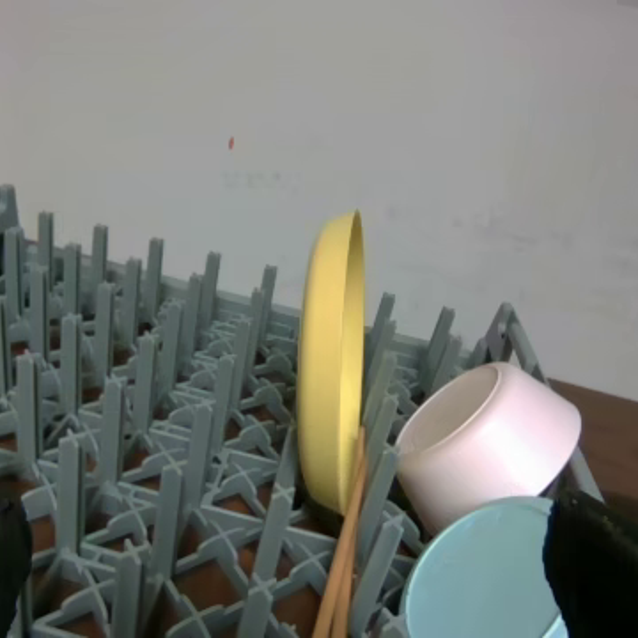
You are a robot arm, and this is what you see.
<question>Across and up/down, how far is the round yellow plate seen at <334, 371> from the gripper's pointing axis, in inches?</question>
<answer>Right 1.0 inches and down 2.7 inches.</answer>
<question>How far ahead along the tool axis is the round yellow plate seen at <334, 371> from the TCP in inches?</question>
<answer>6.4 inches.</answer>
